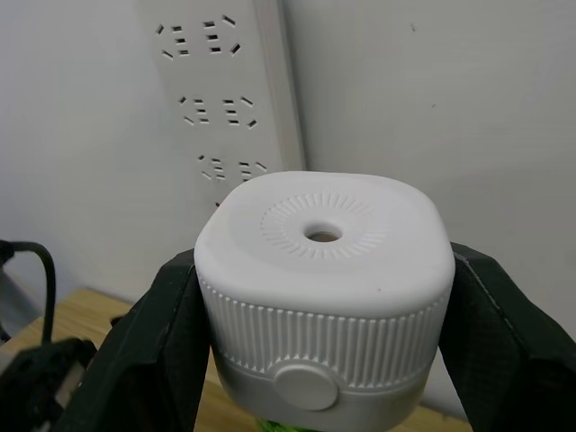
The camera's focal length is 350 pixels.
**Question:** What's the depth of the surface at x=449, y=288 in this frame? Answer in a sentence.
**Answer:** Seen from the camera, the surface at x=449, y=288 lies at a depth of 0.068 m.

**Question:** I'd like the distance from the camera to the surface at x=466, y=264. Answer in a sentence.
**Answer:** Measured from the camera, the surface at x=466, y=264 is 0.077 m away.

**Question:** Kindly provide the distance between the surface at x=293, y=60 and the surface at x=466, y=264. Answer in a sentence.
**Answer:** The segment joining the surface at x=293, y=60 and the surface at x=466, y=264 has a length of 0.172 m.

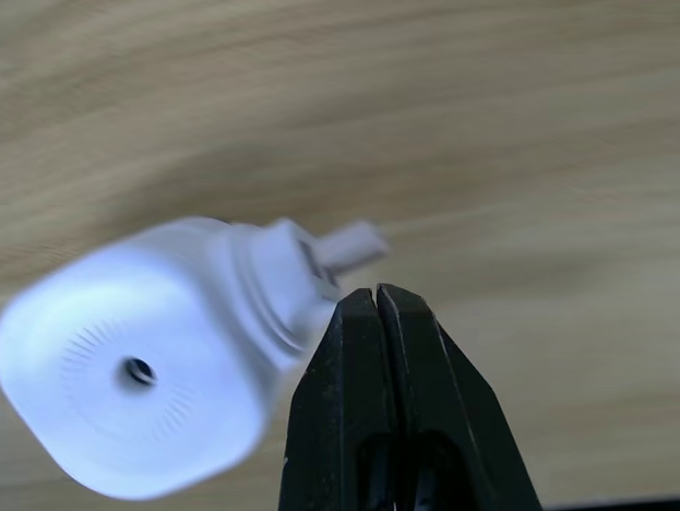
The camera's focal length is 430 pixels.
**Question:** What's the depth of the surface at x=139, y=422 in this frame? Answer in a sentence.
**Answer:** Seen from the camera, the surface at x=139, y=422 lies at a depth of 0.096 m.

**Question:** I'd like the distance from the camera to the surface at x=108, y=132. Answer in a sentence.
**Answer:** Measured from the camera, the surface at x=108, y=132 is 0.135 m away.

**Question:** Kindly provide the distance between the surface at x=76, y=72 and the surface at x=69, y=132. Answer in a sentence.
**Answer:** The segment joining the surface at x=76, y=72 and the surface at x=69, y=132 has a length of 0.019 m.

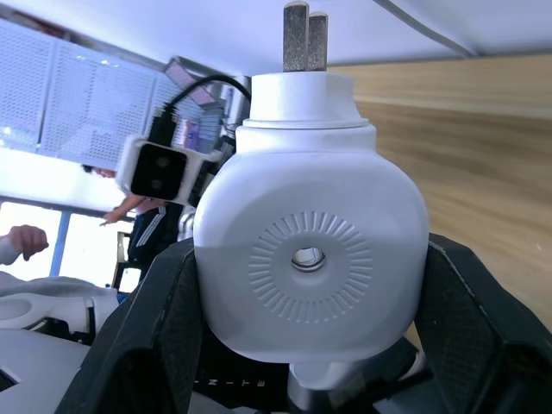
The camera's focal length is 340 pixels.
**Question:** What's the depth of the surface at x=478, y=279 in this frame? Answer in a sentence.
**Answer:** Seen from the camera, the surface at x=478, y=279 lies at a depth of 0.067 m.

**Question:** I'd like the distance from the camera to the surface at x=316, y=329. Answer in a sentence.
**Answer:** Measured from the camera, the surface at x=316, y=329 is 0.086 m away.

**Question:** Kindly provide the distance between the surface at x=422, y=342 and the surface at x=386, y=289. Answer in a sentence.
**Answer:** The segment joining the surface at x=422, y=342 and the surface at x=386, y=289 has a length of 0.018 m.

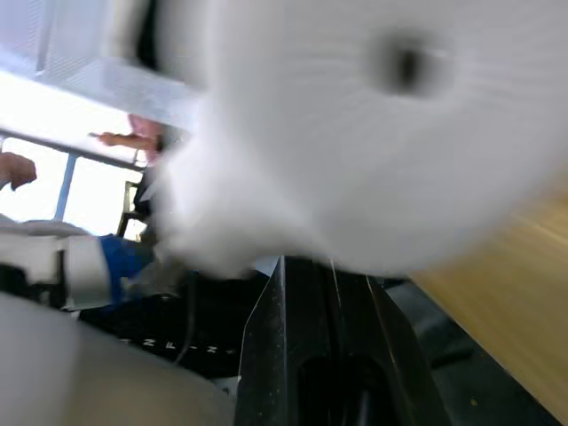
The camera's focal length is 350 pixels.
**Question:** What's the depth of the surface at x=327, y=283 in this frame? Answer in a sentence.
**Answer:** Seen from the camera, the surface at x=327, y=283 lies at a depth of 0.070 m.

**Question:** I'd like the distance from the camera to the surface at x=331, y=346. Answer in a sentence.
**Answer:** Measured from the camera, the surface at x=331, y=346 is 0.062 m away.

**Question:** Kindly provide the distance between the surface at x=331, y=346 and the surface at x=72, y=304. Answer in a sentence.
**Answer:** The segment joining the surface at x=331, y=346 and the surface at x=72, y=304 has a length of 0.300 m.

